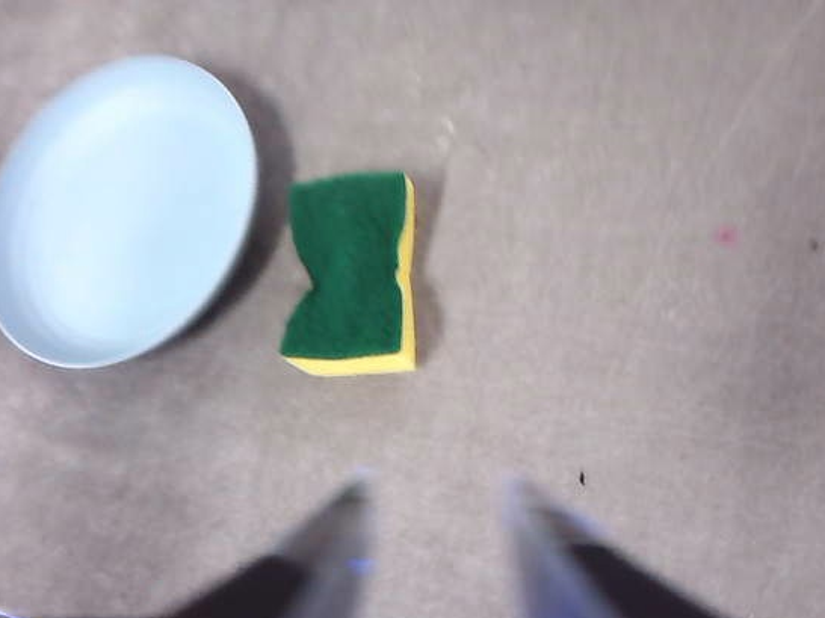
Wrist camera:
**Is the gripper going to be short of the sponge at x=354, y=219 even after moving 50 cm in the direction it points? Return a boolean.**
false

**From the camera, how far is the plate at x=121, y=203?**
43.4 cm

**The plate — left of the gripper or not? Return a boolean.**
true

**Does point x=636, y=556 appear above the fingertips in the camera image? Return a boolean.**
false

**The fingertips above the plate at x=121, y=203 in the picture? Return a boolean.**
false

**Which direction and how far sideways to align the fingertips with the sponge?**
left 4.3 cm

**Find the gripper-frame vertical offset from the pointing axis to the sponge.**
up 1.4 cm

